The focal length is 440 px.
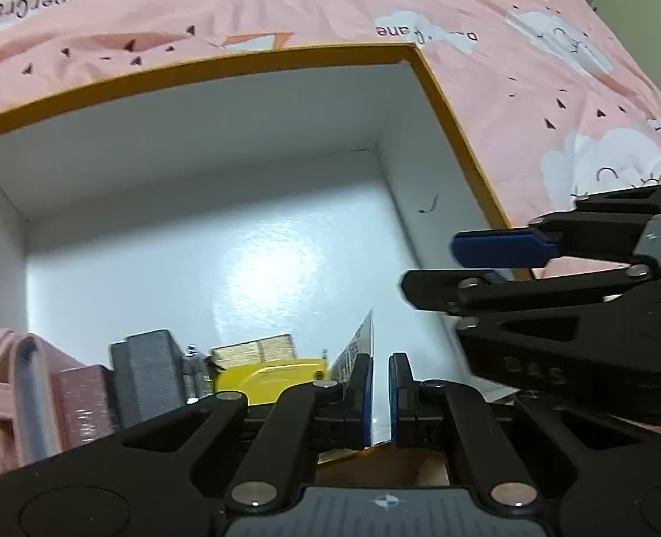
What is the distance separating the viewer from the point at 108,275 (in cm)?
26.8

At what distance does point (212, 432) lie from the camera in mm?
85

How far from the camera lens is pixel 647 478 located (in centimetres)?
5.3

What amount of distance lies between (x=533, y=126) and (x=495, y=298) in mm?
322

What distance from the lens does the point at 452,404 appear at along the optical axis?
9.6cm

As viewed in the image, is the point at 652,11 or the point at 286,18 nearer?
the point at 286,18

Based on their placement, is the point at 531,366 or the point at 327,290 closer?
the point at 531,366

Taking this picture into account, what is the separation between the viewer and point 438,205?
0.254m

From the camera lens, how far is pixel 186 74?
211mm

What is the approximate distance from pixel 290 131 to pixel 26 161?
0.180 m

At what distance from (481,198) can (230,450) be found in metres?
0.171

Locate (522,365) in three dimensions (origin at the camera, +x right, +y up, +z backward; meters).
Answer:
(0.055, -0.029, -0.116)

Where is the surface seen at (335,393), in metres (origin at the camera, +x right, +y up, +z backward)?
(0.001, -0.033, -0.111)

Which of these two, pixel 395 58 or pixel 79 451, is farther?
pixel 395 58

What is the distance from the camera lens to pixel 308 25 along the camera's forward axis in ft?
1.441

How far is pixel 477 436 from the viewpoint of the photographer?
79 millimetres

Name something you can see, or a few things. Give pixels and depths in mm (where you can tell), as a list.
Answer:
- printed tube [356, 353]
- maroon box [82, 398]: 163 mm
- dark grey box [147, 367]: 183 mm
- gold box [260, 346]: 214 mm
- yellow tape measure [271, 377]: 198 mm
- orange box [430, 87]: 227 mm

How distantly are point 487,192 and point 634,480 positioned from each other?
0.167 m
